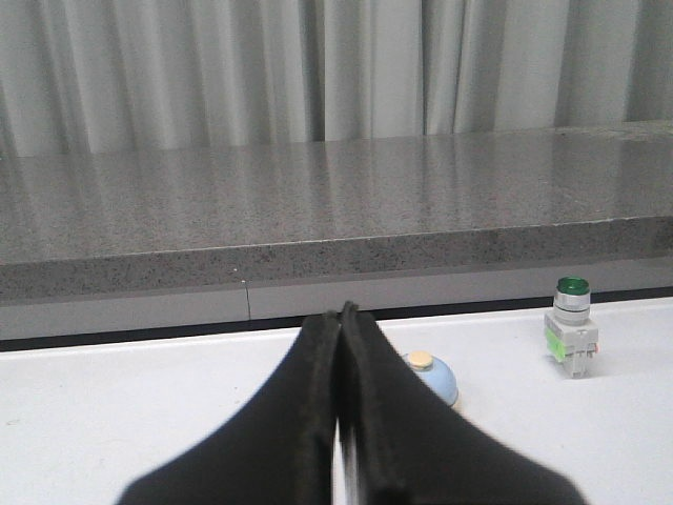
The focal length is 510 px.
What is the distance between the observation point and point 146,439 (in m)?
0.397

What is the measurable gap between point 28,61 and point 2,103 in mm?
103

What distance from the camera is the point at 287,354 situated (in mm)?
101

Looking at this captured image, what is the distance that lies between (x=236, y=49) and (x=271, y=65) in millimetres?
80

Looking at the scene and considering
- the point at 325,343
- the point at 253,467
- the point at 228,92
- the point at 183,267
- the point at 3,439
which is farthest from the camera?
the point at 228,92

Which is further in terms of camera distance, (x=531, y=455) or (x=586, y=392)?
(x=586, y=392)

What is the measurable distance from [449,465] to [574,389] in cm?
40.8

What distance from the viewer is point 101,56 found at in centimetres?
104.3

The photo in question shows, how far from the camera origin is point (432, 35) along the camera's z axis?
1073mm

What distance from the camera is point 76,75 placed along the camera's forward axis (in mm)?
1040

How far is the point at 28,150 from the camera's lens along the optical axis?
1.098 metres

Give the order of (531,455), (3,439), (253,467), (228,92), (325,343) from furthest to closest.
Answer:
(228,92), (3,439), (531,455), (325,343), (253,467)

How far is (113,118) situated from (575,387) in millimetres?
1006

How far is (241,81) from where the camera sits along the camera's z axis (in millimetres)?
1062

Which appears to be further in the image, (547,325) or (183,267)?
(183,267)

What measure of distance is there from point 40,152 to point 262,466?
3.991 ft

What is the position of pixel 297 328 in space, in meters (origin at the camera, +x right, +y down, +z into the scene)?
(-0.042, 0.105, 0.543)

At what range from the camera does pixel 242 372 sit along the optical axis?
0.471m

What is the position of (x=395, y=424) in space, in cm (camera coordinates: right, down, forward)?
(0.8, 2.7, 7.3)

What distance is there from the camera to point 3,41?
3.297ft

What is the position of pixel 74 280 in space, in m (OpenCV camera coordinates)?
(-0.257, 0.050, 0.508)

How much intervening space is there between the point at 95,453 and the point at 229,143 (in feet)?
2.685

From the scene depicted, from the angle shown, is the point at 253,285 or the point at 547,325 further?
the point at 253,285
